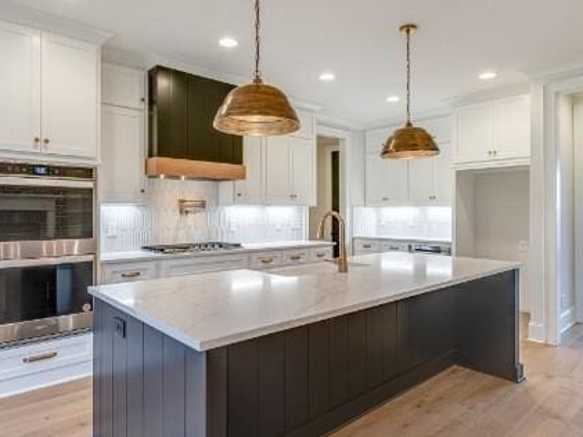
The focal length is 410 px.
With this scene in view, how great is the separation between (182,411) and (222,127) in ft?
4.69

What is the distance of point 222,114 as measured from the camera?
2008 mm

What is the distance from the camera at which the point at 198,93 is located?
155 inches

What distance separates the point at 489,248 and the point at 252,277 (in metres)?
4.20

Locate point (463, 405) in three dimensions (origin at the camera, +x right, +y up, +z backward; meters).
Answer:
(1.14, -1.24, -2.73)

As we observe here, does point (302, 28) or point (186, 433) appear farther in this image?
point (302, 28)

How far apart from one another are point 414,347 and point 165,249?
233 centimetres

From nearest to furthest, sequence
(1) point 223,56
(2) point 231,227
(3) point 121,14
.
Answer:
(3) point 121,14 → (1) point 223,56 → (2) point 231,227

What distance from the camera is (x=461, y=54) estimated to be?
11.6 ft

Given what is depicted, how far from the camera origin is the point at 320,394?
2.31m

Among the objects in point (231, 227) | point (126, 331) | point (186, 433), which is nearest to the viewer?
point (186, 433)

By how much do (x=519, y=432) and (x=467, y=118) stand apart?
3.46m

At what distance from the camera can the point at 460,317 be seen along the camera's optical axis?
340cm

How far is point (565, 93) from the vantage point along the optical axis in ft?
12.7

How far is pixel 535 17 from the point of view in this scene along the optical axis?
286 centimetres

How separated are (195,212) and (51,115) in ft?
5.66

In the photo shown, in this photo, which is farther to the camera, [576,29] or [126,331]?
[576,29]

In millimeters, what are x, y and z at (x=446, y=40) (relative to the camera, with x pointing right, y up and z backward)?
(1235, 1416, -3268)

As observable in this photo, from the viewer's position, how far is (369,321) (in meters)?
2.55

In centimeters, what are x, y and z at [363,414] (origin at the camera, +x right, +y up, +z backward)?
(45, -123, -259)

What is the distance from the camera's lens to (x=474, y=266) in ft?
9.26

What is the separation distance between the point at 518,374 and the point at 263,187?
304cm
